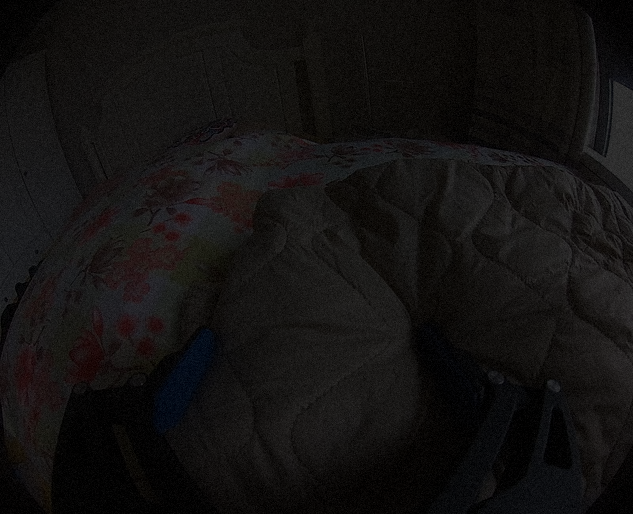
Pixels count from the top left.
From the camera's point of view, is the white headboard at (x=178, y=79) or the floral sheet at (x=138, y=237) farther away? white headboard
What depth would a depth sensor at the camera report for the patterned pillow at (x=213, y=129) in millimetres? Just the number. 739
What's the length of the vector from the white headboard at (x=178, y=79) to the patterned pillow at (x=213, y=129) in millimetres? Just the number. 457
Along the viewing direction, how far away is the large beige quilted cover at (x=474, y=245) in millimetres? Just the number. 98
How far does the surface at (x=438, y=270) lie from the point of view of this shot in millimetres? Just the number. 102
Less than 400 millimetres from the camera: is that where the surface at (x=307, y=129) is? no
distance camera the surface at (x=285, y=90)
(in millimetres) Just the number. 847
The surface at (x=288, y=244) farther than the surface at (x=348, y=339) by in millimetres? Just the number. 30
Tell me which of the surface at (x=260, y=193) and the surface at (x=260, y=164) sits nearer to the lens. surface at (x=260, y=193)
